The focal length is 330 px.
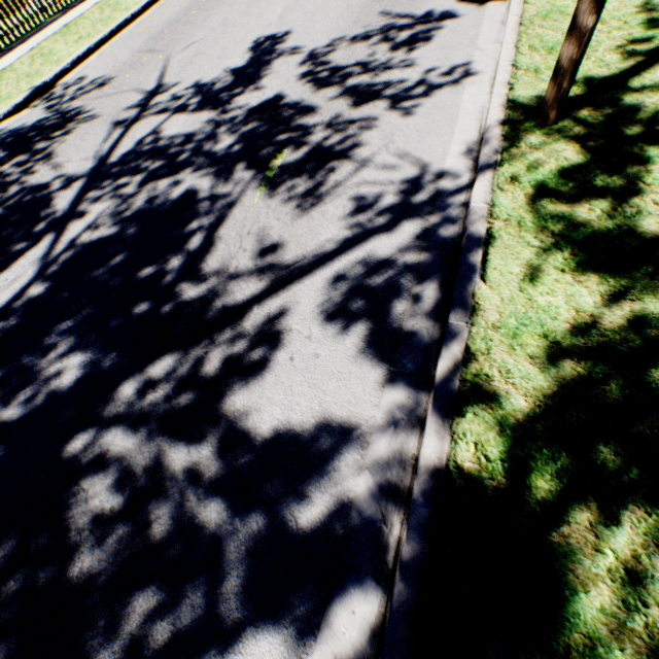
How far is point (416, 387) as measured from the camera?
2.54 meters

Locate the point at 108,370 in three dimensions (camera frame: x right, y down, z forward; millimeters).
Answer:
(-2071, 381, 3090)

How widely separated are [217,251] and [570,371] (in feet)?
11.2

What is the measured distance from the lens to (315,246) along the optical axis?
135 inches

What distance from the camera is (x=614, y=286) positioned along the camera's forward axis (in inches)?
99.9

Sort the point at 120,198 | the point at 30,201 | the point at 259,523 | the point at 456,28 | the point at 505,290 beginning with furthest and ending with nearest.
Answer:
1. the point at 456,28
2. the point at 30,201
3. the point at 120,198
4. the point at 505,290
5. the point at 259,523

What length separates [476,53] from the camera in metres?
4.79

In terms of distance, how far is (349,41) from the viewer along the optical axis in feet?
18.5

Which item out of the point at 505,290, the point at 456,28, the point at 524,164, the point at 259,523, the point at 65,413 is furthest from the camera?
the point at 456,28

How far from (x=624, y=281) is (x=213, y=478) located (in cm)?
347

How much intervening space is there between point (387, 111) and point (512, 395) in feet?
13.2

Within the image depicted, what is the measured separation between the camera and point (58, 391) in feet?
10.1

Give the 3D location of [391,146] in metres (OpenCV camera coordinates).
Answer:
(0.76, -2.24, 4.04)

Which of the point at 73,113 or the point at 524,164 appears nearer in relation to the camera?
the point at 524,164

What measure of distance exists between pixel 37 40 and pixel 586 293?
528 inches

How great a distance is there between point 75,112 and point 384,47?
5712mm

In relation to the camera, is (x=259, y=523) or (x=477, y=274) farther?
(x=477, y=274)

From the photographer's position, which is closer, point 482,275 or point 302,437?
point 302,437

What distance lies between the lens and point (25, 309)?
3.69 m

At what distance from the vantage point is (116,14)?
333 inches

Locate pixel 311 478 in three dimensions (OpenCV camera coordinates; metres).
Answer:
(-0.13, 1.06, 2.34)

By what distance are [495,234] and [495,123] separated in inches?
67.7

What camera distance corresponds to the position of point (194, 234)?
3.84m
